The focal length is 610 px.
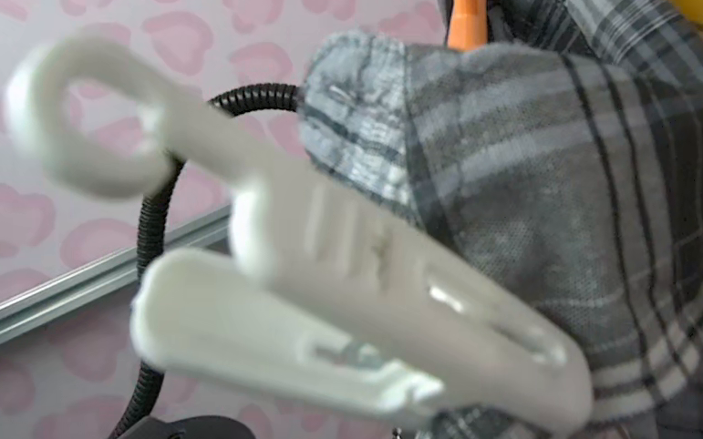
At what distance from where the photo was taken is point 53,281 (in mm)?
642

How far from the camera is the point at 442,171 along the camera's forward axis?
76mm

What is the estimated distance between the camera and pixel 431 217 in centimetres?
7.5

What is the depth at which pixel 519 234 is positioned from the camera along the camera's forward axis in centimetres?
7.5

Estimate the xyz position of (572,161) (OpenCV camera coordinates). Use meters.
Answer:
(0.029, -0.007, 0.075)

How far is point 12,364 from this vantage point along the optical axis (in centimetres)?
67.1

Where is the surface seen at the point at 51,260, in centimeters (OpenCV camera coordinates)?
(-27.6, 3.1, 66.3)

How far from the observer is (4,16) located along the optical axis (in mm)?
626

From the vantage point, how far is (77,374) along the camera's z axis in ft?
2.242

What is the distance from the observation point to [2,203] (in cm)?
64.7

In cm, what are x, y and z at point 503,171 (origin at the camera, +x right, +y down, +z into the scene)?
(2.0, -0.6, 7.5)

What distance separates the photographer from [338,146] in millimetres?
84
